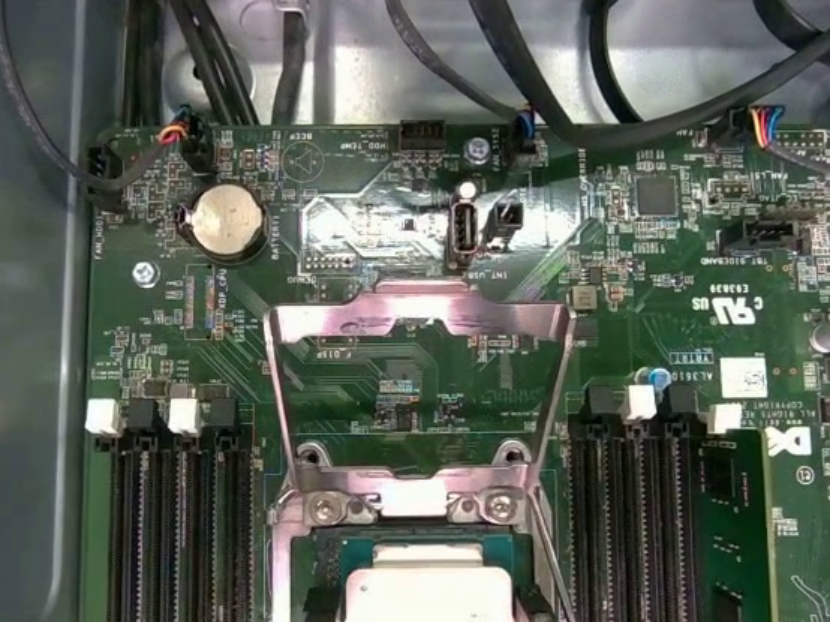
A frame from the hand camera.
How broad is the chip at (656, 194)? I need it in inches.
0.5 inches
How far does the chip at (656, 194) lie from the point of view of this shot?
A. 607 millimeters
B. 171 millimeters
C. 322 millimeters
B
